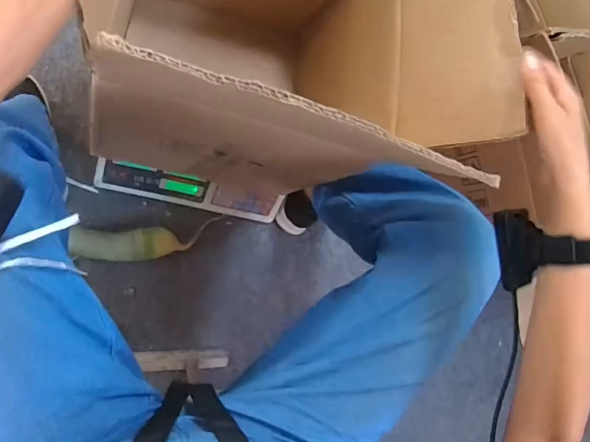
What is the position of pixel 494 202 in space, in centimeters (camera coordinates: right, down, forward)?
(40.1, -3.8, 82.7)

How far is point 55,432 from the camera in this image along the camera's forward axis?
31.1 centimetres

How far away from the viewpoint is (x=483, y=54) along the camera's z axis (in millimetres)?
394

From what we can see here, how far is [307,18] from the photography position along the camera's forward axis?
2.223 feet

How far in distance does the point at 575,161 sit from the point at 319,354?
0.310 meters

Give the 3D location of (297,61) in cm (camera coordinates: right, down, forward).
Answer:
(1.3, -27.0, 73.3)

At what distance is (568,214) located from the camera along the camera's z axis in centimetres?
31.3

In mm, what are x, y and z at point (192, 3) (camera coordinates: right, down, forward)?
(-147, -350, 644)

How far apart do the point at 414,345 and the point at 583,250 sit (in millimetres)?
202

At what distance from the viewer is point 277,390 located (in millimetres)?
442

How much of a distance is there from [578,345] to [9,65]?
1.390 feet

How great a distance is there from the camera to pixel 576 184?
0.311 meters

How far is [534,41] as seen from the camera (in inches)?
22.66

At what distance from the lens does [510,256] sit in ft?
1.221

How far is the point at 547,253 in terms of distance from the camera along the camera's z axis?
339mm
